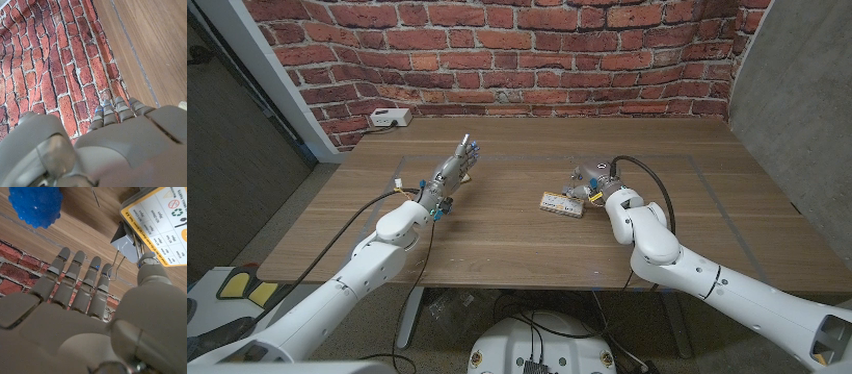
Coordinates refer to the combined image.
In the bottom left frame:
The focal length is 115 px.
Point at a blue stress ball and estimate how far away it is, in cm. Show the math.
Pixel: (36, 206)
Edges: (13, 207), (61, 207)
Apparent size = 61 − 13 = 48 px
True size ≈ 5.4 cm
Distance from the camera = focal length × true size ÷ apparent size = 115 × 5.4 ÷ 48 = 12.9 cm
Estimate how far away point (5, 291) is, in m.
0.481
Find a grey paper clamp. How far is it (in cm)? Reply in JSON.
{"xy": [124, 241], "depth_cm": 14.6}
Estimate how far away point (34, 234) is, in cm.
31.4
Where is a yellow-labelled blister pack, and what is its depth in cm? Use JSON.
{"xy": [174, 222], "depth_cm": 12.1}
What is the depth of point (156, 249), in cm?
16.3
